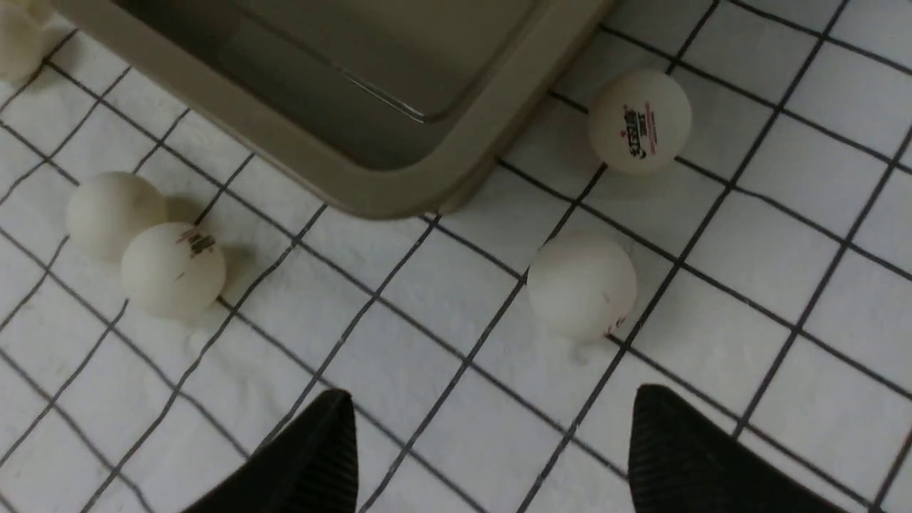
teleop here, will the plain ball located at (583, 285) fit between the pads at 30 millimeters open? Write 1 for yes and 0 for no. 0
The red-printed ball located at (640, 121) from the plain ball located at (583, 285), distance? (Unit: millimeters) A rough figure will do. 69
